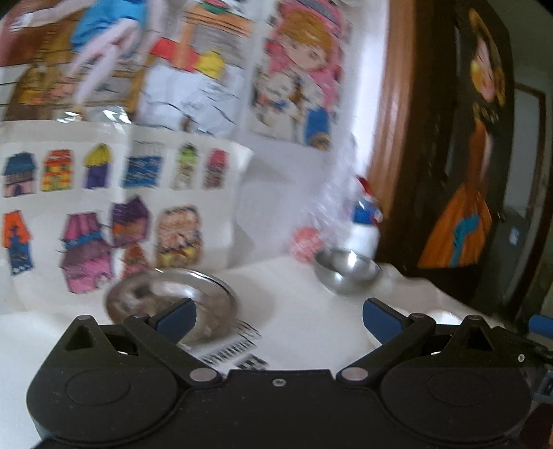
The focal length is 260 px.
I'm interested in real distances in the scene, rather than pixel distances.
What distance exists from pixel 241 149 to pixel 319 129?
0.736 ft

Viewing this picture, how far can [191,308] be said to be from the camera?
0.12 metres

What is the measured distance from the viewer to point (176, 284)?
336mm

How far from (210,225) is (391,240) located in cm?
49.1

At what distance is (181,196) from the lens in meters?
0.35

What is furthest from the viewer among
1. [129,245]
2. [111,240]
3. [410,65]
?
[410,65]

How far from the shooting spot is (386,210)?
0.59 m

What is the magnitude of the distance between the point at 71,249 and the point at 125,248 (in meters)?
0.08

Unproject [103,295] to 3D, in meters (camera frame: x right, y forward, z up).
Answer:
(-0.242, 0.290, -0.079)

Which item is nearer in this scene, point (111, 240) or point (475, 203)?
point (111, 240)

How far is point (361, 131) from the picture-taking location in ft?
1.95

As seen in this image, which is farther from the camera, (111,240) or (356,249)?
(356,249)

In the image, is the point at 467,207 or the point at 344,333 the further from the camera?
the point at 467,207

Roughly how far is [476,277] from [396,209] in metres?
1.00

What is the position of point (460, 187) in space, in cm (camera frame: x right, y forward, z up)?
(68.4, 78.6, 19.5)

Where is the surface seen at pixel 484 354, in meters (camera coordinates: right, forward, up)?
(0.064, 0.055, -0.036)

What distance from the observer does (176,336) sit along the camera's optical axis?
10.8 centimetres

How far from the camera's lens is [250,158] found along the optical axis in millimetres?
416

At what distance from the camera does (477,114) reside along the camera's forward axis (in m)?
0.71

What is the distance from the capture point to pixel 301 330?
326mm

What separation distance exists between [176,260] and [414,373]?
1.205 ft

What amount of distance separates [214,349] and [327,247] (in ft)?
1.01

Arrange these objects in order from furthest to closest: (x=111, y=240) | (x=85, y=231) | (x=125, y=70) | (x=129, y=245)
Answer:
(x=129, y=245), (x=111, y=240), (x=85, y=231), (x=125, y=70)
